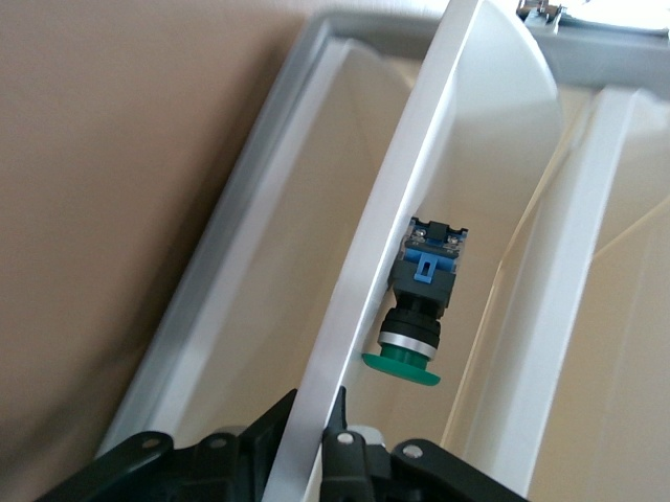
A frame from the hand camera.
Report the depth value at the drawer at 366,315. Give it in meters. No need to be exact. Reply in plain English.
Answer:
In camera coordinates, the drawer at 366,315 has a depth of 0.13 meters.
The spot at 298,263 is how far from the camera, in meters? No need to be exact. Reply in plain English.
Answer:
The distance from the camera to the spot at 298,263 is 0.24 meters.
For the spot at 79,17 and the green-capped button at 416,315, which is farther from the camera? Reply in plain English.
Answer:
Seen from the camera, of the spot at 79,17 and the green-capped button at 416,315 the further one is the green-capped button at 416,315.
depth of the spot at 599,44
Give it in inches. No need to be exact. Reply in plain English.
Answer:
The spot at 599,44 is at a depth of 7 inches.
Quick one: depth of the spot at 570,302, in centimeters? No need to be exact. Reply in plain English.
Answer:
Along the camera's viewing axis, the spot at 570,302 is 15 centimeters out.
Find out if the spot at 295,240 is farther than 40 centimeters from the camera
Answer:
no
